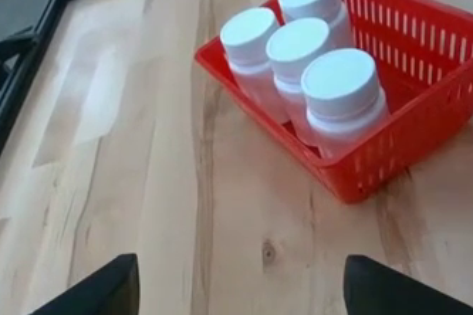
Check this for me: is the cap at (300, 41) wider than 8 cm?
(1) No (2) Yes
(1) No
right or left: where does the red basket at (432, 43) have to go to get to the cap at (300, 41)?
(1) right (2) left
(2) left
